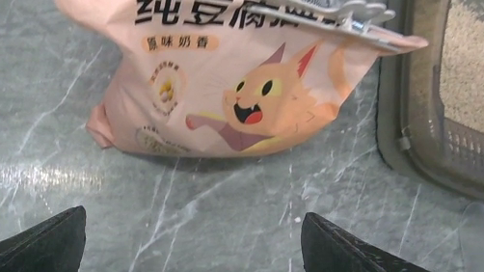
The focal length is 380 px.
Is the cat-litter pouch at (235, 68) too far for the gripper's fingertips, given they can travel 9 cm at most? -> yes
Camera-relative depth: does the litter box at (445, 119) move closer or farther to get to the cat-litter pouch at (235, 68)? -> closer
Say right or left: where is the litter box at (445, 119) relative to the gripper jaws in the photo? -> right
In image coordinates, must the litter box at (445, 119) move up or down to reach the cat-litter pouch at (235, 68)? -> up
